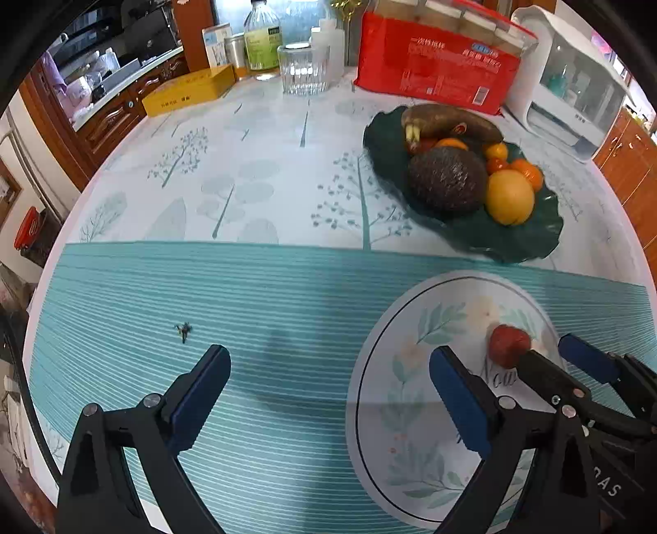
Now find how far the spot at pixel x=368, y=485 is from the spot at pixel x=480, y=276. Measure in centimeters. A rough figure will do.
around 18 centimeters

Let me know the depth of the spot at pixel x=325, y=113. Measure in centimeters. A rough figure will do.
around 29 centimeters

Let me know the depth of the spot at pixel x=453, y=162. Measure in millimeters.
around 161 millimeters

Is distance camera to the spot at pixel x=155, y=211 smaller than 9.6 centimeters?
no

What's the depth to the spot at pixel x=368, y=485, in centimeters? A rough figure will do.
around 12 centimeters

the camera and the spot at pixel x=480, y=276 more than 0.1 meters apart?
yes

